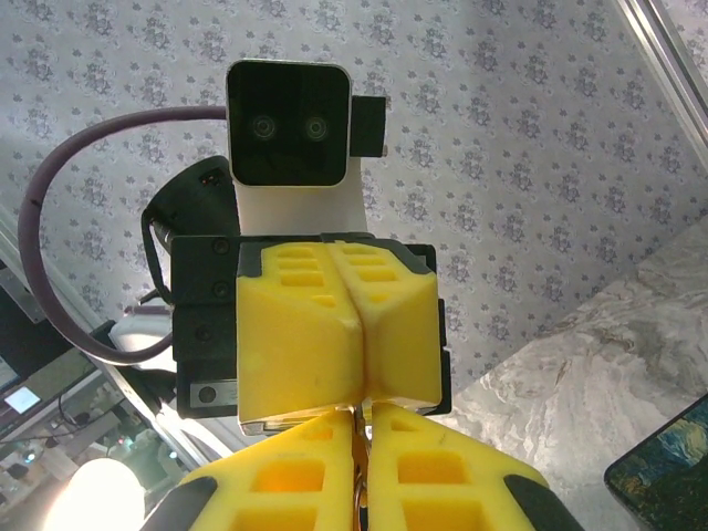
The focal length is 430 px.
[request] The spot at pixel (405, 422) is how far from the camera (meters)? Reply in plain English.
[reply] In this image, the depth of the spot at pixel (405, 422) is roughly 0.082 metres.
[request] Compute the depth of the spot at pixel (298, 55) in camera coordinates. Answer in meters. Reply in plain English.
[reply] The photo places the spot at pixel (298, 55) at a depth of 0.674 metres.
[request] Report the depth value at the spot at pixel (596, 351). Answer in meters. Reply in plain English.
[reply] Seen from the camera, the spot at pixel (596, 351) lies at a depth of 0.581 metres.
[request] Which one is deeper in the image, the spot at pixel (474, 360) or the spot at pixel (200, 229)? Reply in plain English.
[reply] Of the spot at pixel (200, 229) and the spot at pixel (474, 360), the one farther from the camera is the spot at pixel (474, 360).
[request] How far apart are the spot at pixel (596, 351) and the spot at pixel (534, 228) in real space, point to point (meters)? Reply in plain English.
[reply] Measured in 3D, the distance from the spot at pixel (596, 351) to the spot at pixel (534, 228) is 0.231 metres.
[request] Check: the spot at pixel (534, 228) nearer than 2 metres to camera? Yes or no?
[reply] yes
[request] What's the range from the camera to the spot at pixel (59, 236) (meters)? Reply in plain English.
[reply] Measured from the camera, the spot at pixel (59, 236) is 0.687 metres away.
